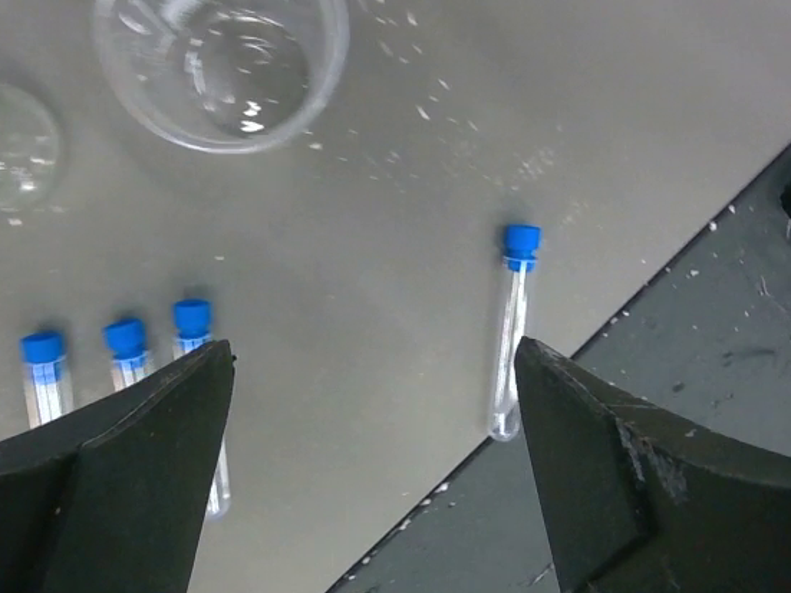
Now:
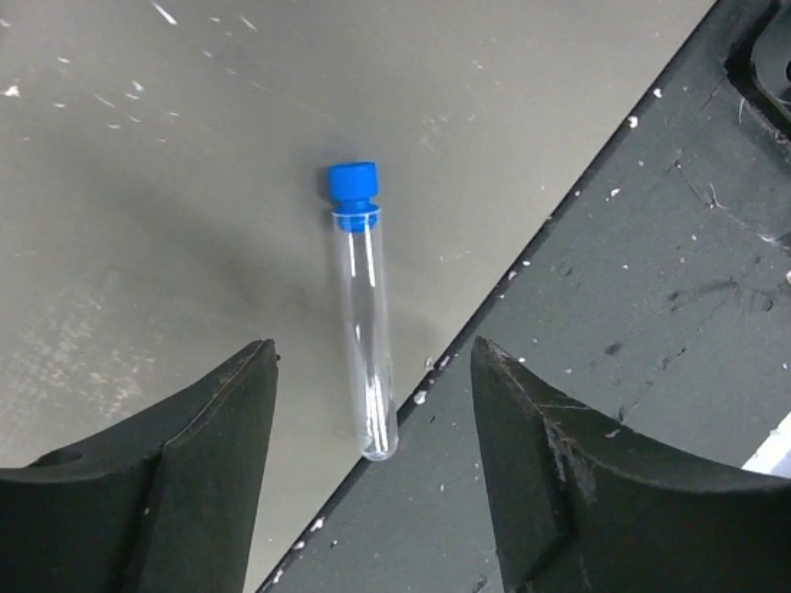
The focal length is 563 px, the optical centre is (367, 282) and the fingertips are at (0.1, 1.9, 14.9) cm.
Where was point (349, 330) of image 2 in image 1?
[499, 343]
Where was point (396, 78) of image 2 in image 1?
[560, 174]
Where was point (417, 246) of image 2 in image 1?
[553, 290]
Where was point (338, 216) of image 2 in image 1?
[508, 259]
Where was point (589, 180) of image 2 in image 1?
[677, 261]
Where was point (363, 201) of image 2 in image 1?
[527, 252]
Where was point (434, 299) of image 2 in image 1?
[557, 329]
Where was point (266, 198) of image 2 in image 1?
[461, 240]
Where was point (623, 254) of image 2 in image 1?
[695, 318]
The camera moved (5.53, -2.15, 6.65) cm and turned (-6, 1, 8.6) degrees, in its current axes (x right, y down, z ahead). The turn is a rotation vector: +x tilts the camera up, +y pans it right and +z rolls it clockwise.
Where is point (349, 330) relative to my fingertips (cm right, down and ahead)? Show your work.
In image 1: (499, 343)
Lens distortion: small
Without the rotation = (499, 343) rotated by (6, -1, -8.6) degrees = (491, 264)
Disparity in x = 491 − 349 = 142 px
Pixels from centre = 491 − 367 = 124 px
Depth = (focal length × move right − pixels from centre × move ahead) ÷ disparity = (563 × 5.53 − 124 × 6.65) ÷ 142 = (3113.39 − 824.6) ÷ 142 = 2288.79 ÷ 142 = 16.1 cm
Right of the camera = (x − centre x) × depth ÷ focal length = (349 − 367) × 16.1 ÷ 563 = -0.5 cm
Down from the camera = (y − centre y) × depth ÷ focal length = (330 − 282) × 16.1 ÷ 563 = 1.4 cm
From the fingertips = (right, down, depth) − fingertips = (-0.5, 1.4, 16.1) − (0.1, 1.9, 14.9) = (-0.6, -0.5, 1.2) cm
Between the fingers? maybe
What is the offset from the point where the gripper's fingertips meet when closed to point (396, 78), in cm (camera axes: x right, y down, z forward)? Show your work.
In image 1: (560, 174)
Lens distortion: small
Without the rotation = (560, 174) rotated by (6, -1, -8.6) degrees = (531, 84)
Disparity in x = 531 − 396 = 135 px
Pixels from centre = 531 − 367 = 164 px
Depth = (focal length × move right − pixels from centre × move ahead) ÷ disparity = (563 × 5.53 − 164 × 6.65) ÷ 135 = (3113.39 − 1090.6) ÷ 135 = 2022.79 ÷ 135 = 15.0 cm
Right of the camera = (x − centre x) × depth ÷ focal length = (396 − 367) × 15.0 ÷ 563 = 0.8 cm
Down from the camera = (y − centre y) × depth ÷ focal length = (78 − 282) × 15.0 ÷ 563 = -5.4 cm
From the fingertips = (right, down, depth) − fingertips = (0.8, -5.4, 15.0) − (0.1, 1.9, 14.9) = (0.7, -7.3, 0.1) cm
Between the fingers? no
